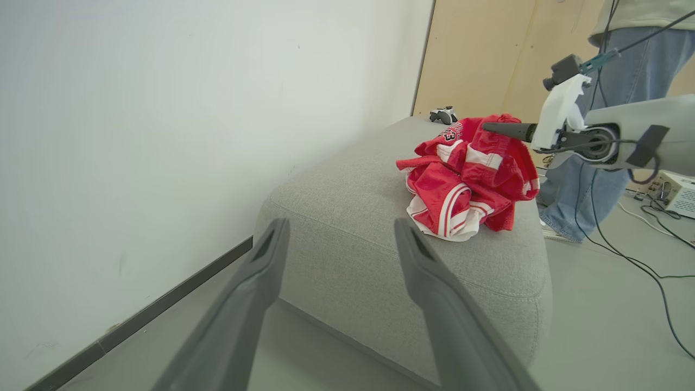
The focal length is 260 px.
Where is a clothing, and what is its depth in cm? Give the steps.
Position in the image: (471, 172)
Edges: (455, 122), (479, 224)
Apparent size = sqrt((479 - 455)^2 + (224 - 122)^2) = 105 px
True size ≈ 19.2 cm
Depth = focal length * true size / apparent size = 260 * 19.2 / 105 = 47.5 cm
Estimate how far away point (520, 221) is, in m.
0.54
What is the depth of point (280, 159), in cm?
95.7
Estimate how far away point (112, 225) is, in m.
0.55
